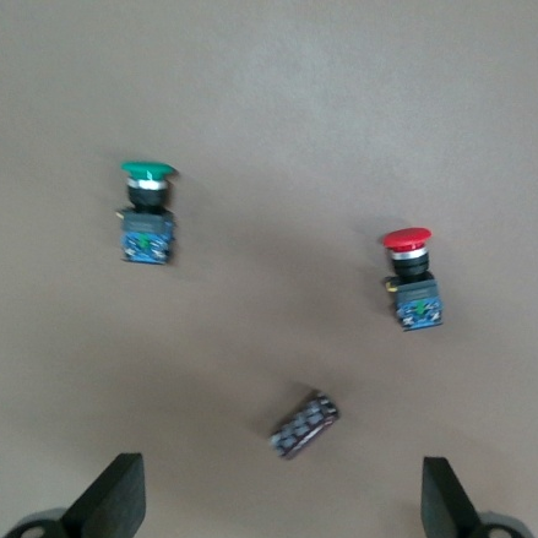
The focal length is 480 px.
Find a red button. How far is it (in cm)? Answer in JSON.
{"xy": [407, 239], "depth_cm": 36.3}
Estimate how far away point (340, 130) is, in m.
0.375
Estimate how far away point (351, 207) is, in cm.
39.0
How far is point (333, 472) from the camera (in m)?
0.452
